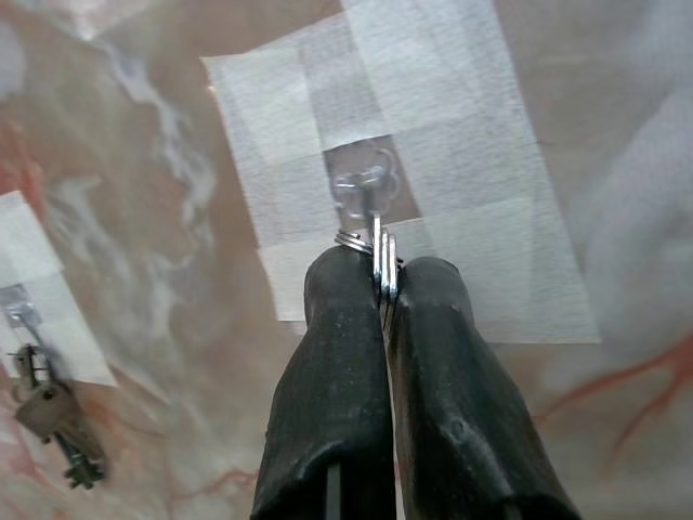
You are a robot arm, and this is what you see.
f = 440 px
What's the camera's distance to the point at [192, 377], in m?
0.198 meters, roughly.
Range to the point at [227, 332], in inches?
That's 7.0 inches.
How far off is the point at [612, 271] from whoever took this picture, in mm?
I'd say 112 millimeters.
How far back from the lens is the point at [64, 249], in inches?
The camera is 8.1 inches from the point at [64, 249].
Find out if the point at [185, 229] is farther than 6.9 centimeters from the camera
yes
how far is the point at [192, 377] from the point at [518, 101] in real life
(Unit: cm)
Best guess: 17.1 centimeters.
